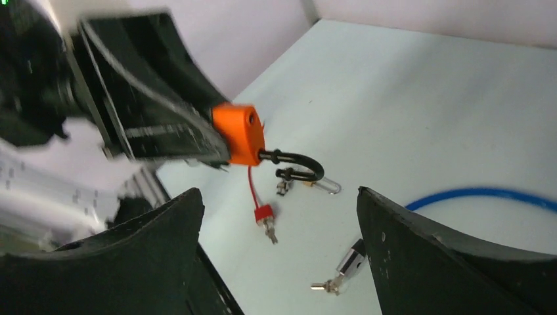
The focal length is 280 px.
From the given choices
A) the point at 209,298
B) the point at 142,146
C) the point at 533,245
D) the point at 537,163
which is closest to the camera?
the point at 142,146

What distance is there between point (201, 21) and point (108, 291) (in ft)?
2.693

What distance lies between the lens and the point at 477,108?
0.490 meters

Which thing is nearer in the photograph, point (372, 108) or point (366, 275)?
point (366, 275)

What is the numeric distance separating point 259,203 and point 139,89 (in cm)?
42.7

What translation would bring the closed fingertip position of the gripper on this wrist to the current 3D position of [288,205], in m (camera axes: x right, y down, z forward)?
(0.016, 0.073, 0.394)

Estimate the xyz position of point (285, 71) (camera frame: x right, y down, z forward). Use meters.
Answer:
(0.013, -0.252, 0.813)

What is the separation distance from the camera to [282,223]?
526 millimetres

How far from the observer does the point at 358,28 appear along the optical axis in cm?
78.1

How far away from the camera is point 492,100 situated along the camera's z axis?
48.4cm

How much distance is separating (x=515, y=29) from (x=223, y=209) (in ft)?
2.205

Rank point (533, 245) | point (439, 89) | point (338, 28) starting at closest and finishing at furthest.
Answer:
point (533, 245)
point (439, 89)
point (338, 28)

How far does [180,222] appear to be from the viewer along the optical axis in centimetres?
11.0

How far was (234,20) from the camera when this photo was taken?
811 millimetres

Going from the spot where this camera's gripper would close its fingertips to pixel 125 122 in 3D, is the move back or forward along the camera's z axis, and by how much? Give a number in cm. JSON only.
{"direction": "forward", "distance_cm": 4.1}

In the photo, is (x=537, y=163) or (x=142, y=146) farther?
(x=537, y=163)

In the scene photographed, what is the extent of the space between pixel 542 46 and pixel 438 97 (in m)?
0.198

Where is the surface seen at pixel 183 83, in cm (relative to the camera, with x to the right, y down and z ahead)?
(-6.9, -5.3, 19.9)

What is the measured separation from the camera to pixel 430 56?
60.6cm

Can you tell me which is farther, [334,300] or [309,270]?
[309,270]

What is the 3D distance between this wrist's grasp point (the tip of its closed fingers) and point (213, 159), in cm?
5.8

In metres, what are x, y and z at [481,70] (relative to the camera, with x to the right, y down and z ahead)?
(0.381, -0.167, 0.531)

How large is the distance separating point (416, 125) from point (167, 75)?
462 mm

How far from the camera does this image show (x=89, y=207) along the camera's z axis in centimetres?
47.8

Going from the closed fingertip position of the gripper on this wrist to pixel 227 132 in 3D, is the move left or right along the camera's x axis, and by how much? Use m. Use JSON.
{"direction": "left", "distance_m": 0.033}

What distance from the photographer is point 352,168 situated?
53.0cm

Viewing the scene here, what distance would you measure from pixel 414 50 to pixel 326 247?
48.5 centimetres
